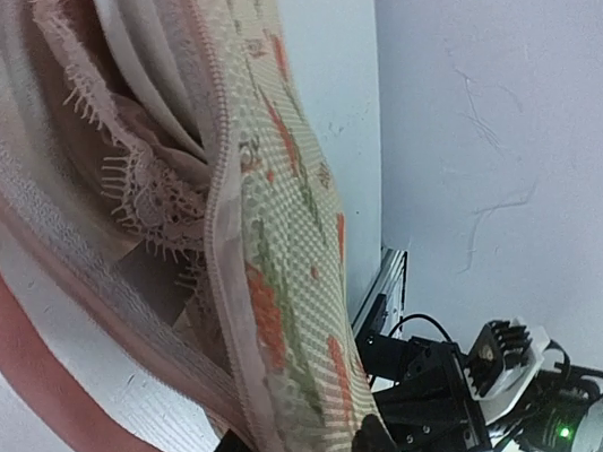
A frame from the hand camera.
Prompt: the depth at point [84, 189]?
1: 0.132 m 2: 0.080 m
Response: 1

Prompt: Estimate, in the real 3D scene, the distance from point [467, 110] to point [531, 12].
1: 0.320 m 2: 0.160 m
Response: 2

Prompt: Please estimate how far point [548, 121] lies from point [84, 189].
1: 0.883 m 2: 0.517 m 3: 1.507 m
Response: 2

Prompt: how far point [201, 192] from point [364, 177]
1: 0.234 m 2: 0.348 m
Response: 2

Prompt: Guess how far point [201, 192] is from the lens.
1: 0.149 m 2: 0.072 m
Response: 1

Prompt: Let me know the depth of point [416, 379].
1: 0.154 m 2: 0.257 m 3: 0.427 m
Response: 2

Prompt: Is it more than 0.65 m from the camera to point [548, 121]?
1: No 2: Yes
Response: 1

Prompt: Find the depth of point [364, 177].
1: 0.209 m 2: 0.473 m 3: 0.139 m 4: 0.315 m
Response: 2

